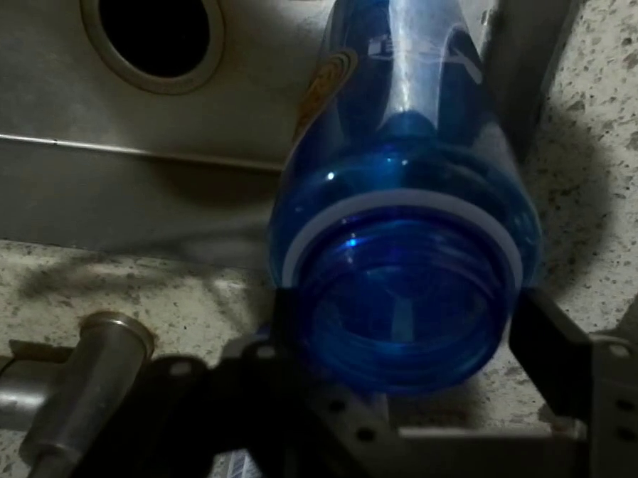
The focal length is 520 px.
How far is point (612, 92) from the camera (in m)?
0.252
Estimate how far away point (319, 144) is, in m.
0.167
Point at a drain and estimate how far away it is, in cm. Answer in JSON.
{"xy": [157, 38], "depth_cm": 41.8}
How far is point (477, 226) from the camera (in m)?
0.150
